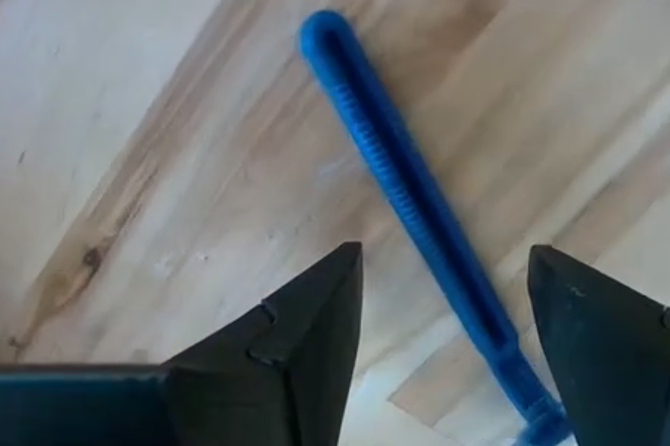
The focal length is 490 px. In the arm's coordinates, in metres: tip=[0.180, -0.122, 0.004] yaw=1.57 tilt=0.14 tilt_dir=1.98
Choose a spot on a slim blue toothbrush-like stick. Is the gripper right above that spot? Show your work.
Slim blue toothbrush-like stick: pixel (405, 212)
Spot straight below the gripper: (436, 252)
Error right in the picture: about -0.008 m
Error up in the picture: about 0.011 m
Picture right, in the arm's axes = (cos(yaw), sin(yaw)) = (cos(1.57), sin(1.57)) = (0.001, 1.000)
Picture up, in the arm's axes = (-sin(yaw), cos(yaw)) = (-1.000, 0.001)
Move = error right * picture right + error up * picture up = -0.008 * (0.001, 1.000) + 0.011 * (-1.000, 0.001) = (-0.011, -0.008) m
Goal = tip + move = (0.180, -0.122) + (-0.011, -0.008) = (0.169, -0.130) m
Distance to move = sqrt((-0.011)^2 + (-0.008)^2) = 0.014 m
Lined up (within 0.02 m)? 0.014 < 0.02, so yes
